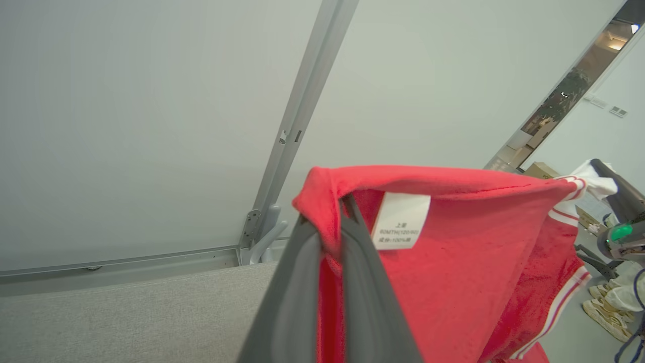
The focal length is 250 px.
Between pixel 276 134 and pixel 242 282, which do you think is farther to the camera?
pixel 276 134

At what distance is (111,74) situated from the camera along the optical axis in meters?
0.36

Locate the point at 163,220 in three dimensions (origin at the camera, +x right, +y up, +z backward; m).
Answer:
(-0.384, -0.118, -0.575)

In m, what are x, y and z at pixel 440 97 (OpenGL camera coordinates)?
(0.338, 0.216, -0.705)

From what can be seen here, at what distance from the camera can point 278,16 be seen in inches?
16.17

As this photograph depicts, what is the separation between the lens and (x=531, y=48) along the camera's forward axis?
734 millimetres

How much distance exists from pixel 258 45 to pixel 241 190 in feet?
1.12

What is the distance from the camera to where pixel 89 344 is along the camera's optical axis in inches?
10.21

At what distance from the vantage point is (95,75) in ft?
1.17

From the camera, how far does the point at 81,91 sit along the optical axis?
1.182ft

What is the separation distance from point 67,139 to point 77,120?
4.4 cm

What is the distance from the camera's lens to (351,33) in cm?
48.8

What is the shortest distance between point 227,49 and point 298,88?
153mm

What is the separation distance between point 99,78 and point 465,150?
107.2 cm

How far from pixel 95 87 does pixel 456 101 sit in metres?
0.86

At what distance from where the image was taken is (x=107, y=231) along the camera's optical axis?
0.53 metres

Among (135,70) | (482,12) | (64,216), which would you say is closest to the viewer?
(135,70)

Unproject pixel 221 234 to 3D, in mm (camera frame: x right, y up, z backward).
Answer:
(-286, -177, -686)

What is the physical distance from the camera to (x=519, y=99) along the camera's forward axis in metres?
0.88

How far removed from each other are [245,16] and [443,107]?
59.9 centimetres

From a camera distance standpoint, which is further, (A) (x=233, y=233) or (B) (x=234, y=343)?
(A) (x=233, y=233)

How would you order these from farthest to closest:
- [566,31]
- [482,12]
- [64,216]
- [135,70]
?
[566,31] → [482,12] → [64,216] → [135,70]

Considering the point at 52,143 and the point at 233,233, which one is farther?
the point at 233,233
